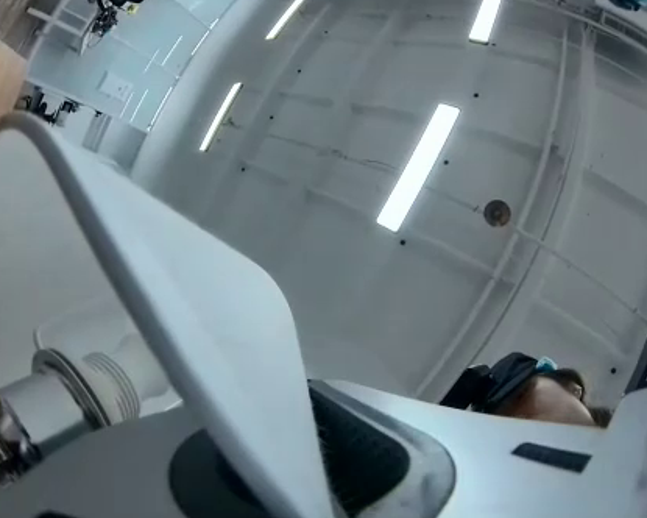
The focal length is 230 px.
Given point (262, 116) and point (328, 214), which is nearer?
point (328, 214)

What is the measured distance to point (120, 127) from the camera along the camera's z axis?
137.77 inches

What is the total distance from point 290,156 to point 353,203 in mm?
1309

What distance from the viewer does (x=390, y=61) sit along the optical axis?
2.800 meters

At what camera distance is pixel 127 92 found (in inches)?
99.47

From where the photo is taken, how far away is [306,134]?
3270 mm

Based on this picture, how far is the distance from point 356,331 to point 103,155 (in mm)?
5922

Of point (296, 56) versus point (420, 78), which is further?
point (296, 56)

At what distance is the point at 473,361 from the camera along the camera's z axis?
176.5 centimetres

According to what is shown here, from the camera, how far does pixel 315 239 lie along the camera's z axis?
2.966m

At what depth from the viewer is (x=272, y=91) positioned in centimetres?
351.1

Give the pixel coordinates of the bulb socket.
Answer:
(72, 387)

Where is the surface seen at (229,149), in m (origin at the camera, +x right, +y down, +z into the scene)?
(-1.617, -1.938, 3.731)

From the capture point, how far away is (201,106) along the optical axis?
11.668ft

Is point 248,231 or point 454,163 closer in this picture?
point 454,163

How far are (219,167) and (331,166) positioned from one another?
7.215 ft

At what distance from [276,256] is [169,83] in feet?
11.400

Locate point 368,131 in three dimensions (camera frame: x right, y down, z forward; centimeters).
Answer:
(59.8, -165.6, 284.5)
